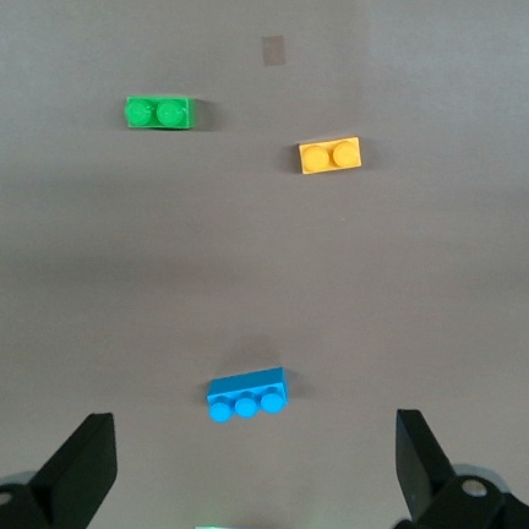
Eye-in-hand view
> Looking at this image, is the yellow block at pixel x=339, y=154 placed to the right or the left of the green brick at pixel x=146, y=112?
Right
> Would a finger opening of 0.7 inches be too small for the green brick at pixel x=146, y=112?
Yes
> Is the yellow block at pixel x=339, y=154 less than 0.55 inches wide from edge to edge?
No
